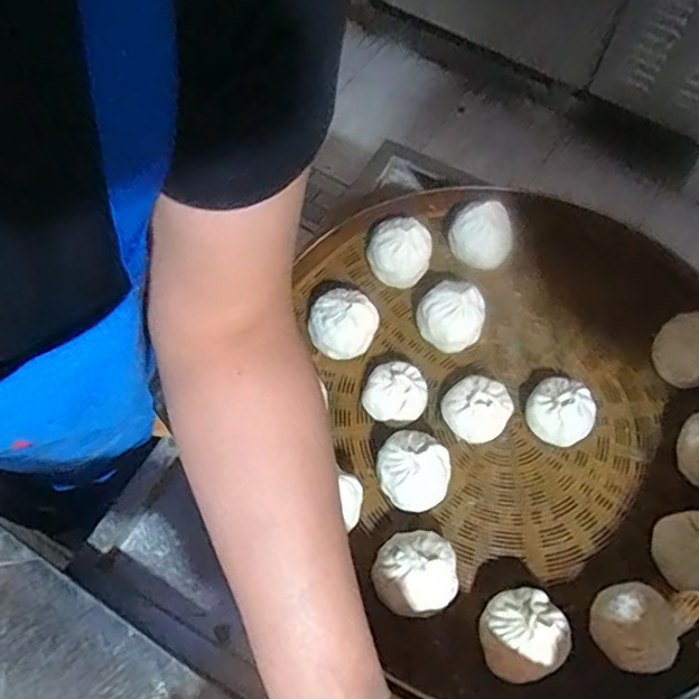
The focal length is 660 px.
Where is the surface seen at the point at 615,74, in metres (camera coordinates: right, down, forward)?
(0.623, -0.644, 1.557)

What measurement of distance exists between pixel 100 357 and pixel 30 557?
1.123 ft

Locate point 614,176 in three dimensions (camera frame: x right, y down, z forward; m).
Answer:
(0.687, -0.449, 1.723)

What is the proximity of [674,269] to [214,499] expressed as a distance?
54.7 cm

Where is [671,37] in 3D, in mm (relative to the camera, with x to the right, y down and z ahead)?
(693, -671, 1431)

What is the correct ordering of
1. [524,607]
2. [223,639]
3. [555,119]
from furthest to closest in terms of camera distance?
[555,119]
[223,639]
[524,607]

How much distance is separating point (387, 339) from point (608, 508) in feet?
0.830

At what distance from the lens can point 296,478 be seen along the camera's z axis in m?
0.338

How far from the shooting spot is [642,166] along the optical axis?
1662 millimetres

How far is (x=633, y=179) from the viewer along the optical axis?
169.4 centimetres

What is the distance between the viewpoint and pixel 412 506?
0.558m

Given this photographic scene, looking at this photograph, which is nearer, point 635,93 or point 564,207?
point 564,207

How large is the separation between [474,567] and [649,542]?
14.8 centimetres

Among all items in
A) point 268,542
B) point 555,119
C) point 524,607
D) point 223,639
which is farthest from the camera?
point 555,119

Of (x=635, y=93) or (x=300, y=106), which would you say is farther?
(x=635, y=93)

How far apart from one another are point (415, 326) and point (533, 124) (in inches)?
52.36

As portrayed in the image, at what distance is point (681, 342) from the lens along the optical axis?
62.6 centimetres

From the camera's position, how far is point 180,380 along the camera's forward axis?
0.339 m

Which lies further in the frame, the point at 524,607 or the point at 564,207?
the point at 564,207

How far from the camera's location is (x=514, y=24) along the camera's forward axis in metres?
1.588

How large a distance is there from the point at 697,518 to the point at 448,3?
1519 mm

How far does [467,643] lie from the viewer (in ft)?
1.721

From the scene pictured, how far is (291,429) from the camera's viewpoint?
34.2 cm
